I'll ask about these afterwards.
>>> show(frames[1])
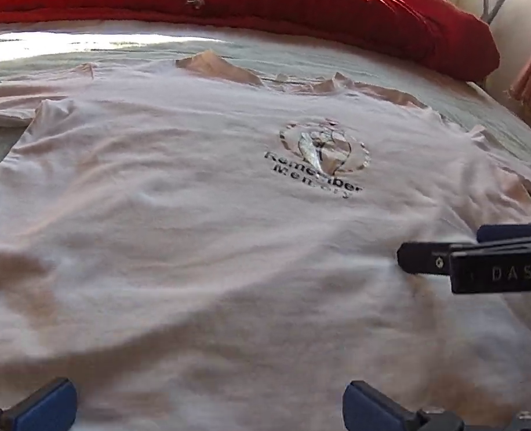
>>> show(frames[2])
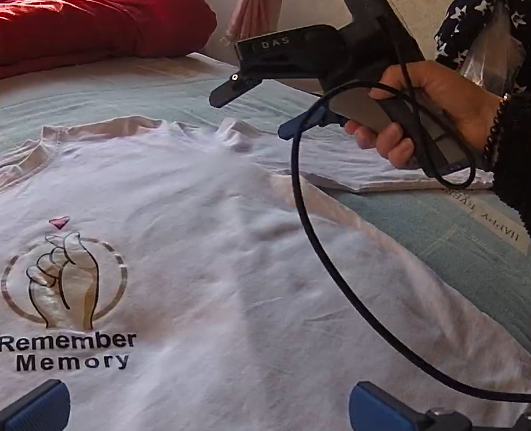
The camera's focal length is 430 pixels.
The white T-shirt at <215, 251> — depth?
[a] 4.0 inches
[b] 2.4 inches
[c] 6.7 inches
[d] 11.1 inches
d
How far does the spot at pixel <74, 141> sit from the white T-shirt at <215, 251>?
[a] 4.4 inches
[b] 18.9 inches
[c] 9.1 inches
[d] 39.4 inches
c
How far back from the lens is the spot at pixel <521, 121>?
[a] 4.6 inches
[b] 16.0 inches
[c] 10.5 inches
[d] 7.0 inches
c
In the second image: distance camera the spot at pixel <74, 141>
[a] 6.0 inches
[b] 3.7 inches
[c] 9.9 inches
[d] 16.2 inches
d
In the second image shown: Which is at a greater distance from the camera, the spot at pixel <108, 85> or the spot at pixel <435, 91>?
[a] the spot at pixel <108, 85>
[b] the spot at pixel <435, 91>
a
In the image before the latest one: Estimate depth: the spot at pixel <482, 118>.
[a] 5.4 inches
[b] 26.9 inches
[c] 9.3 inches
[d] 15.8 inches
b
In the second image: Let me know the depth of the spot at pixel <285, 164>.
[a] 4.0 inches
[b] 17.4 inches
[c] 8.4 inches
b
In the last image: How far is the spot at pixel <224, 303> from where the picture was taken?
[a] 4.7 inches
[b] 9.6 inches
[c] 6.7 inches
b
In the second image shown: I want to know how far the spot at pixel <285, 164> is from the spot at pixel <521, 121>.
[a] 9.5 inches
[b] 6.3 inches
a
